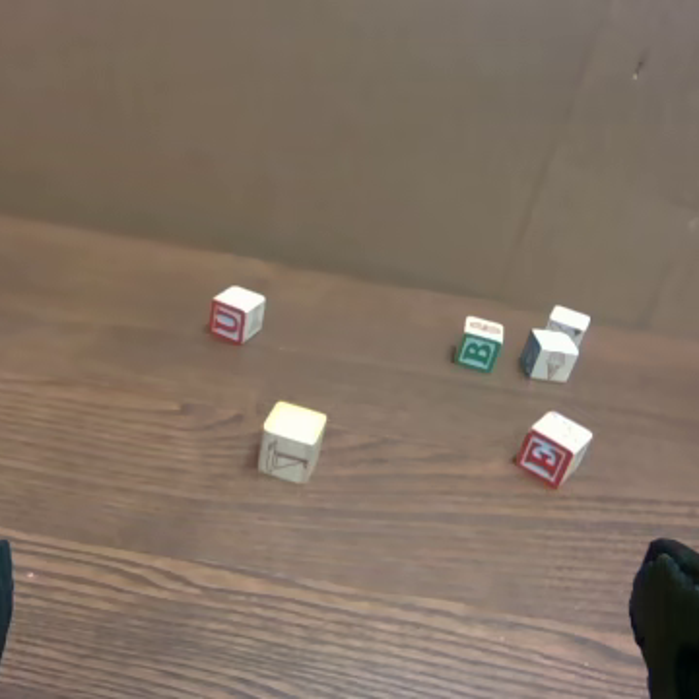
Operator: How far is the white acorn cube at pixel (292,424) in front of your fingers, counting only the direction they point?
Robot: 22.7 cm or so.
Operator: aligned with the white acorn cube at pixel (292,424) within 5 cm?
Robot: No
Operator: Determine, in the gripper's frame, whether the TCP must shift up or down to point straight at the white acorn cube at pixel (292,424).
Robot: Move the gripper down.
